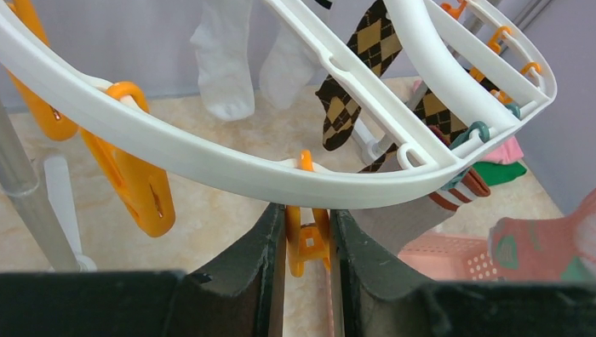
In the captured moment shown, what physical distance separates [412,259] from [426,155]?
53.0 centimetres

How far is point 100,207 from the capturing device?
0.548 meters

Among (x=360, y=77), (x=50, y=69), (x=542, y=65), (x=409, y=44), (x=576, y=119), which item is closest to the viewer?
(x=50, y=69)

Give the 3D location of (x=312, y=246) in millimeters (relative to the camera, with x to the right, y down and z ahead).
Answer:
(6, 29, 140)

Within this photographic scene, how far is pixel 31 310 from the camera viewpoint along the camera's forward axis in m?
0.033

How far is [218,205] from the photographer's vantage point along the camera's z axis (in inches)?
23.66

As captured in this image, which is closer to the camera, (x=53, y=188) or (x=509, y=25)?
(x=509, y=25)

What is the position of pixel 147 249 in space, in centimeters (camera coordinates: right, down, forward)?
(-21.6, 11.7, 53.6)

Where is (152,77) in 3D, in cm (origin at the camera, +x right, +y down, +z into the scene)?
(-25.8, -16.1, 65.6)

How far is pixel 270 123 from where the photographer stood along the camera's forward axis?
718mm

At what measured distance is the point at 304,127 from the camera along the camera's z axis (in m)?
0.737

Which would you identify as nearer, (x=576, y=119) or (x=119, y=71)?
(x=119, y=71)

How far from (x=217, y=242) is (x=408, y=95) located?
57.1cm

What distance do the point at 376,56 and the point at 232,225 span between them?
0.334 metres

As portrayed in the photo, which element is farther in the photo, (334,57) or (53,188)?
(53,188)

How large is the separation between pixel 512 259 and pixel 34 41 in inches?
14.70

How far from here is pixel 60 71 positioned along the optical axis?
0.098 metres

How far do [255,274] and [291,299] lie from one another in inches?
19.92

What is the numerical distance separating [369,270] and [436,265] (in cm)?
62.9

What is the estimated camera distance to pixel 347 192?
122 millimetres

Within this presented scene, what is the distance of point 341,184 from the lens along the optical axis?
119mm

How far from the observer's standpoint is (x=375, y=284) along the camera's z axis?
0.068m

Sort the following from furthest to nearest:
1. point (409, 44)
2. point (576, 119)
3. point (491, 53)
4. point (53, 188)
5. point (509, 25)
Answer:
point (576, 119)
point (53, 188)
point (509, 25)
point (491, 53)
point (409, 44)
